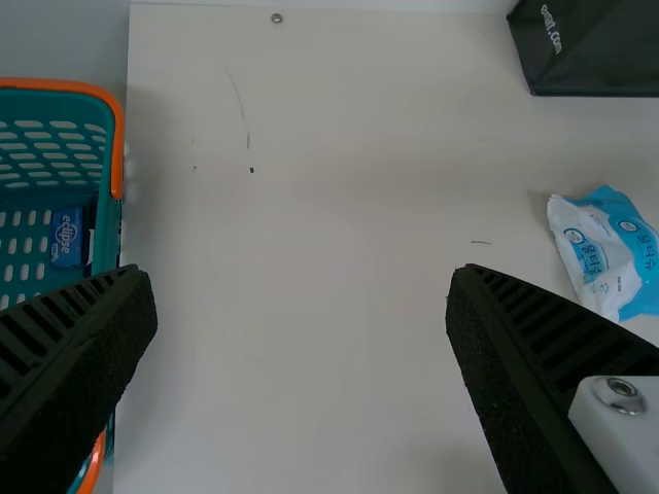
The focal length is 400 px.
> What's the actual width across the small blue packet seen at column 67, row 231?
The small blue packet seen at column 67, row 231 measures 3.9 cm across.
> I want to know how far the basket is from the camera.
The range from the camera to the basket is 41.5 cm.
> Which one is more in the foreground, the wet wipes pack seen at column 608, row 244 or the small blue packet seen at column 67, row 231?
In the depth comparison of the wet wipes pack seen at column 608, row 244 and the small blue packet seen at column 67, row 231, the closer one is the wet wipes pack.
